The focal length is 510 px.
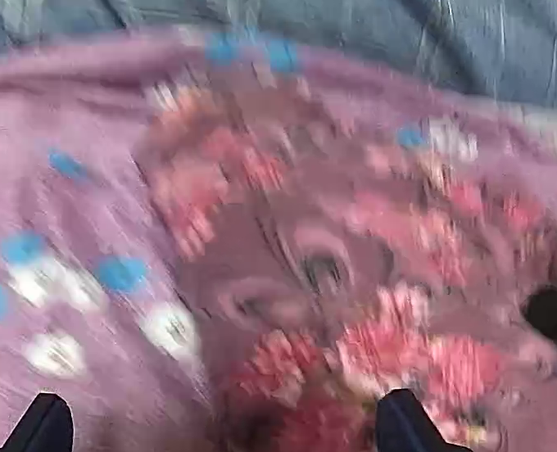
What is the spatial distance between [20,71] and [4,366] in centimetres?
19.4

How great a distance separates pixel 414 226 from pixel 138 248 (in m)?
0.119

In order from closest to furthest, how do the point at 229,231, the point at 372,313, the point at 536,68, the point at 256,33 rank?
the point at 372,313
the point at 229,231
the point at 256,33
the point at 536,68

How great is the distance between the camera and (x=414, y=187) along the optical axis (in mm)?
240

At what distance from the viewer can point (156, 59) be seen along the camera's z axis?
30.5cm

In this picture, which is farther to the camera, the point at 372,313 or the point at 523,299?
the point at 523,299

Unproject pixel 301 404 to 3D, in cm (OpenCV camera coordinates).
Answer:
(0.7, 5.0, 14.1)

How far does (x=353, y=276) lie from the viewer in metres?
0.175

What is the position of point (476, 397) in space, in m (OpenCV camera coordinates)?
(0.065, 0.053, 0.150)

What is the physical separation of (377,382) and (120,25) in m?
0.271

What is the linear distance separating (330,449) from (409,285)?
2.75 inches

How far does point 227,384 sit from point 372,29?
296 millimetres

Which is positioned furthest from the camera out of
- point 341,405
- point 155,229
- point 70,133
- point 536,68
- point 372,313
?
point 536,68

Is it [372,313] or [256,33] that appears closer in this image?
[372,313]

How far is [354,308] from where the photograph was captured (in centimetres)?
16.4

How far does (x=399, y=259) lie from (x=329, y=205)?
0.034 m

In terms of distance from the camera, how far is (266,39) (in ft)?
1.090

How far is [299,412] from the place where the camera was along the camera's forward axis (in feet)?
0.459

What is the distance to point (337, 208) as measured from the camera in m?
0.202

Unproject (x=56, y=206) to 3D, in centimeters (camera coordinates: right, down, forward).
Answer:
(-10.2, -1.0, 22.5)

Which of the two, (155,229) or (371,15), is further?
(371,15)

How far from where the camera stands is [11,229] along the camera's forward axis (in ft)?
0.696

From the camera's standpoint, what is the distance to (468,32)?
0.377 m
